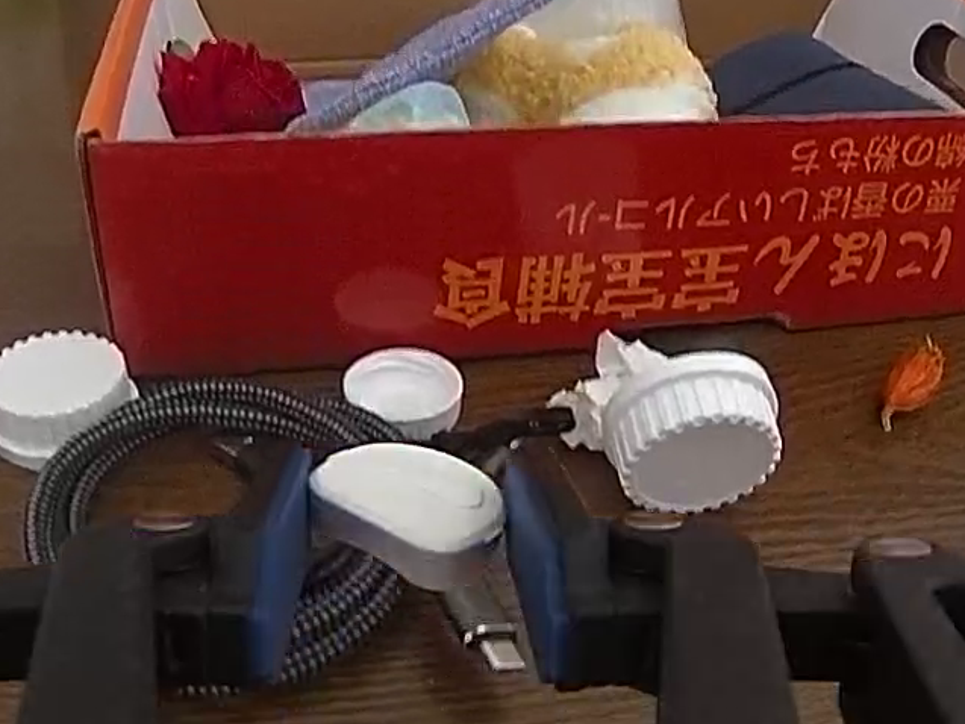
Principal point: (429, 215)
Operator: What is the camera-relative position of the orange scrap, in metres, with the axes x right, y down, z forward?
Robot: [0.137, 0.049, 0.285]
